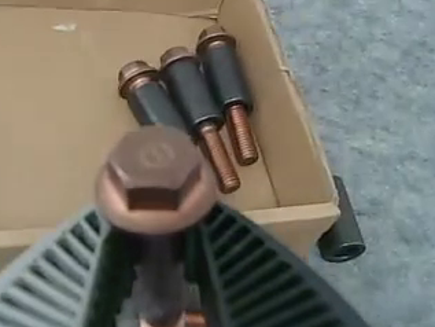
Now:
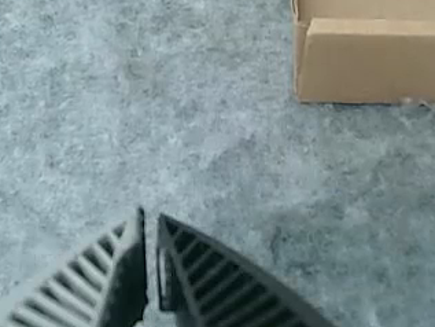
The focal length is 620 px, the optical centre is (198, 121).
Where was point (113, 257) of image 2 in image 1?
on the gripper
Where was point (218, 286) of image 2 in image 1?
on the gripper
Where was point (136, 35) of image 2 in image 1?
out of view
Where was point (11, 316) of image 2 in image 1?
on the gripper
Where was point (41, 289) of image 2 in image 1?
on the gripper
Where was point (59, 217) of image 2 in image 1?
out of view
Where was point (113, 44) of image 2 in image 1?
out of view
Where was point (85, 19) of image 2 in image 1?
out of view
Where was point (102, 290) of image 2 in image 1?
on the gripper
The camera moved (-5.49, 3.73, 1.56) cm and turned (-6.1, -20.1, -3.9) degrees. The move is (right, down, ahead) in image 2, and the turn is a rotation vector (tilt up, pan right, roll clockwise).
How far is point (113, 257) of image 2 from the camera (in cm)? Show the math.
Match in image 1: it moves with the camera, so can't triangulate
Depth by eye ≈ 11.5 cm
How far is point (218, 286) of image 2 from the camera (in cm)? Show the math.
Match in image 1: it moves with the camera, so can't triangulate
Depth by eye ≈ 10.8 cm
